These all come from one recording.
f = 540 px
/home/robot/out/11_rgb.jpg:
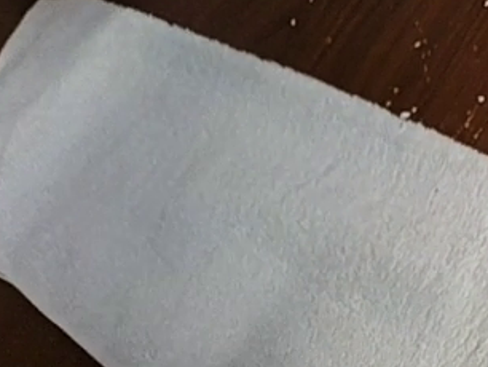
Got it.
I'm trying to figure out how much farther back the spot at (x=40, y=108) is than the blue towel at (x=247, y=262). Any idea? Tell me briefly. by 0.057 m
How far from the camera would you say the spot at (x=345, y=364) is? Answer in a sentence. The depth is 0.214 m.
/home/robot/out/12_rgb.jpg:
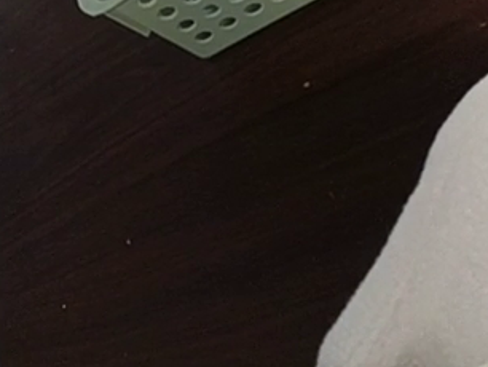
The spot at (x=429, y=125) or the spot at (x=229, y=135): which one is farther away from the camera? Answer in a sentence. The more distant is the spot at (x=229, y=135).
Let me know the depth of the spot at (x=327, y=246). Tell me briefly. Looks like 0.235 m.
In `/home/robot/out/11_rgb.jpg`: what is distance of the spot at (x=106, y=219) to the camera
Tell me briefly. Depth: 0.263 m.
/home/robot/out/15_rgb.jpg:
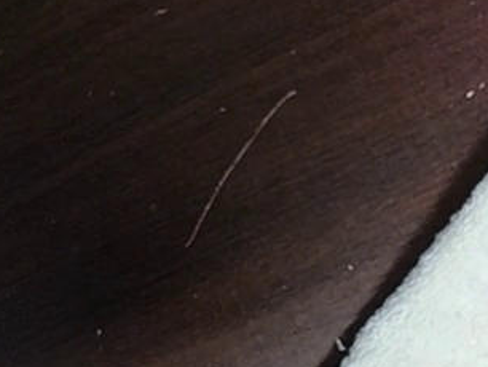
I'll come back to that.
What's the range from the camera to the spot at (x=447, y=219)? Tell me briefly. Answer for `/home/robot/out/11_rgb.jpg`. 0.222 m from the camera.
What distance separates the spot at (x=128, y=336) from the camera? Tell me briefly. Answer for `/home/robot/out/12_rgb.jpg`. Depth: 0.284 m.
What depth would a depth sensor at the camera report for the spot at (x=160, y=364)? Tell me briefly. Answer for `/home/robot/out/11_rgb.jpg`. About 0.229 m.
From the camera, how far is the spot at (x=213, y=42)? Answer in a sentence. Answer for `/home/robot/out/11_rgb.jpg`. The depth is 0.290 m.
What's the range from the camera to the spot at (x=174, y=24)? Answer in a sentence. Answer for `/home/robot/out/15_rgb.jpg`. I'd say 0.154 m.
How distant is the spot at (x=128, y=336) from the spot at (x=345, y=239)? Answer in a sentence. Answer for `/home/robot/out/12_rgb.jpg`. I get 0.134 m.
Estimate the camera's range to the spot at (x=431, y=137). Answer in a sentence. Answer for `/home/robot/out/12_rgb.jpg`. That's 0.218 m.
